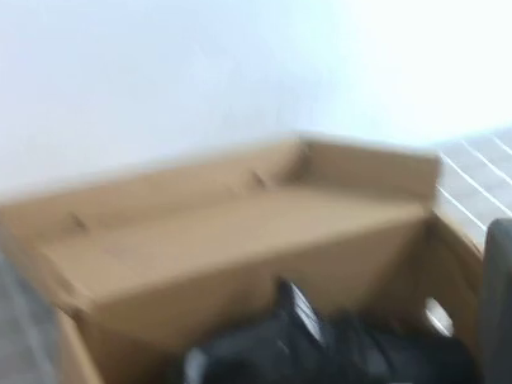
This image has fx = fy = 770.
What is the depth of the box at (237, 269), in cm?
60.6
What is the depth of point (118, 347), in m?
0.532
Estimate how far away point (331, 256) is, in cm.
59.0
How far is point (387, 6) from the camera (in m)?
0.787
